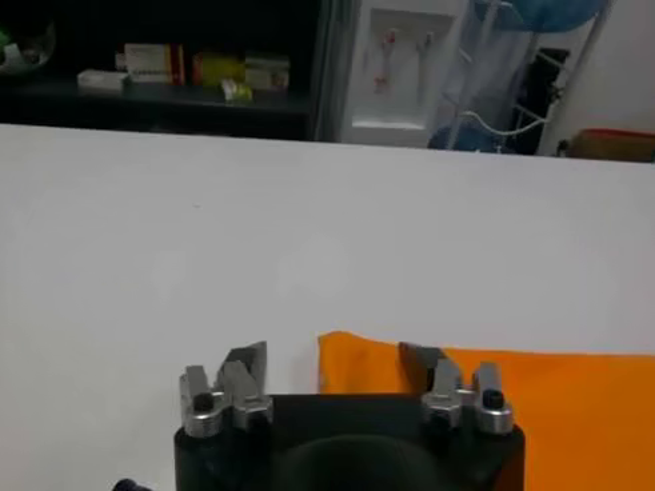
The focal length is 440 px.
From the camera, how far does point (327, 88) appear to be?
55.89 inches

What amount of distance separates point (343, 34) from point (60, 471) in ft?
4.245

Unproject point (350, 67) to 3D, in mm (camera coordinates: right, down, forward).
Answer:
(61, -495, 1235)

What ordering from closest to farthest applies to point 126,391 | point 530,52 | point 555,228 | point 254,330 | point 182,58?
point 126,391 < point 254,330 < point 555,228 < point 182,58 < point 530,52

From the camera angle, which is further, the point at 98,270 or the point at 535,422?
the point at 98,270

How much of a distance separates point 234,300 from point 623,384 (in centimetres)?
22.5

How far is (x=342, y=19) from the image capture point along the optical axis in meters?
1.262

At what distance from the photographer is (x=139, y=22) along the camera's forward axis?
1.369 meters

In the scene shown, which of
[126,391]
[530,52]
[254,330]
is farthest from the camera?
[530,52]

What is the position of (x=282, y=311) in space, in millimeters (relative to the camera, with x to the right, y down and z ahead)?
(-27, 39, 258)

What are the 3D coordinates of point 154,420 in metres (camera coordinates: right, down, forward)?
(-0.079, 0.080, 0.195)

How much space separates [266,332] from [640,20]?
2018mm

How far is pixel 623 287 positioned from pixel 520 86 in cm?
157.8

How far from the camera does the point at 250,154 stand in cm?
40.2

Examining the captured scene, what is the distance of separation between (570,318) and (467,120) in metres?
1.389

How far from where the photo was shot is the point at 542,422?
221mm

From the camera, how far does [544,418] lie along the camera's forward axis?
0.224 m

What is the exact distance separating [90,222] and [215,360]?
5.84 inches

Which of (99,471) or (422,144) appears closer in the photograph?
(99,471)

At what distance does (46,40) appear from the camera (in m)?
1.313

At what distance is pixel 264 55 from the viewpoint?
1440mm

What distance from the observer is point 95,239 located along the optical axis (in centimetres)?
28.3

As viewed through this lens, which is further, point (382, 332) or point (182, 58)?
point (182, 58)
